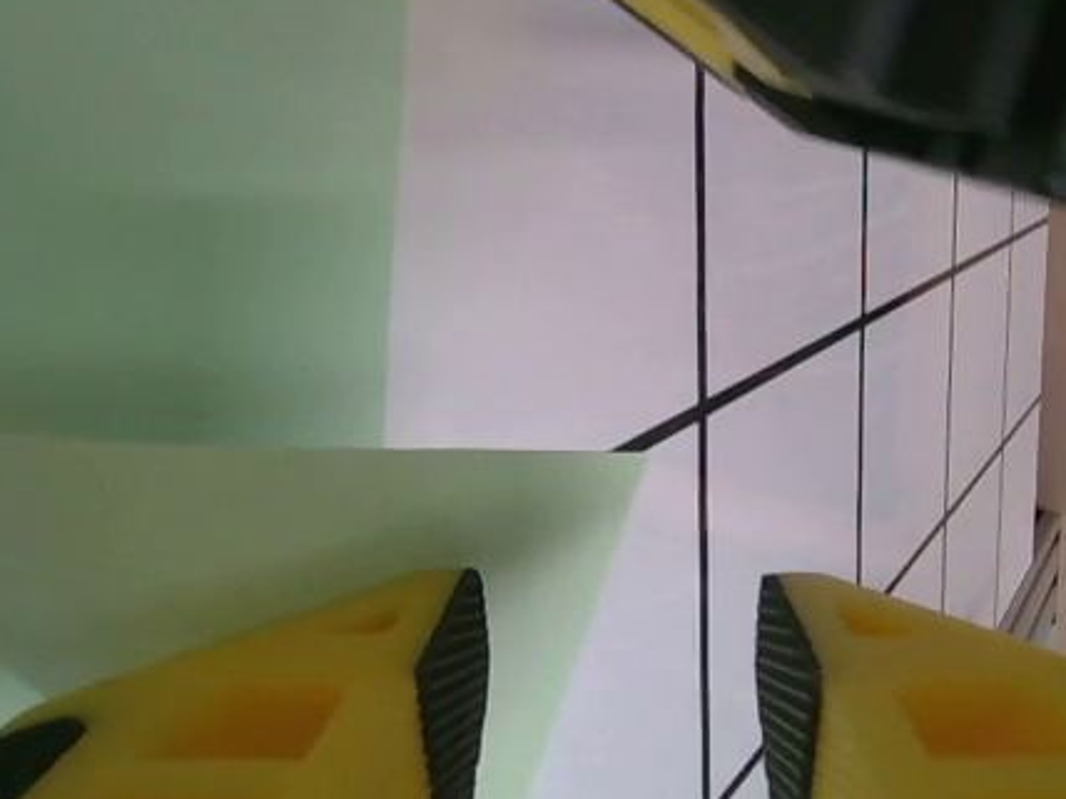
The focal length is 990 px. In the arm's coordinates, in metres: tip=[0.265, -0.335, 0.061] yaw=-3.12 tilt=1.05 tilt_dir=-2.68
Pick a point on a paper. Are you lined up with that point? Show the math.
Paper: at (95, 561)
Going straight down, the gripper lands at: (268, 515)
Offset right in the image ~ -0.026 m
Offset up in the image ~ 0.004 m
Image right, in the arm's axes = (cos(yaw), sin(yaw)) = (cos(-3.12), sin(-3.12)) = (-1.000, -0.022)
Image up, in the arm's axes = (-sin(yaw), cos(yaw)) = (0.022, -1.000)
Move = offset right * image right + offset up * image up = -0.026 * (-1.000, -0.022) + 0.004 * (0.022, -1.000) = (0.026, -0.003) m
Target = tip + move = (0.265, -0.335) + (0.026, -0.003) = (0.291, -0.338) m
Length of the move = sqrt(0.026**2 + (-0.003)**2) = 0.026 m
Lined up (within 0.02 m)? 0.026 >= 0.02, so no
